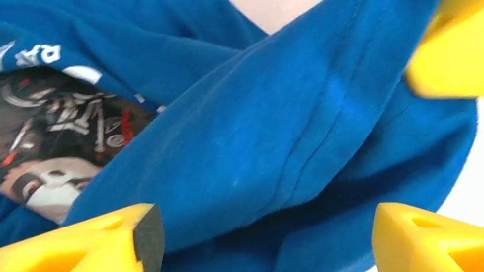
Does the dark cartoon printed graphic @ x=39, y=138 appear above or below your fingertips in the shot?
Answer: Above.
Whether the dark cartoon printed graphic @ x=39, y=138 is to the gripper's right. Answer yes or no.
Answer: no
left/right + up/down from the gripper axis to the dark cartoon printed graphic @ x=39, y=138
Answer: 148 millimeters left, 73 millimeters down.
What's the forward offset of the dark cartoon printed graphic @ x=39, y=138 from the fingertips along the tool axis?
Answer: 140 millimeters forward.
